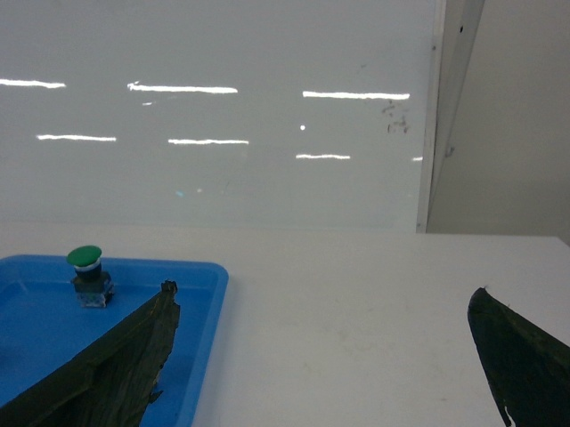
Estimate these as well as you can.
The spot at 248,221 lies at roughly 671 mm from the camera.
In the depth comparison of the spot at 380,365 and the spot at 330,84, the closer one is the spot at 380,365.
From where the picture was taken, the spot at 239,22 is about 580 mm away.
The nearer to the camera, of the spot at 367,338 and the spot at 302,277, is the spot at 367,338.
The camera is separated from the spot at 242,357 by 408 mm.
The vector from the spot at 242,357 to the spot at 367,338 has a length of 154 mm.
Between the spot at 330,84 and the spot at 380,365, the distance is 457 mm.
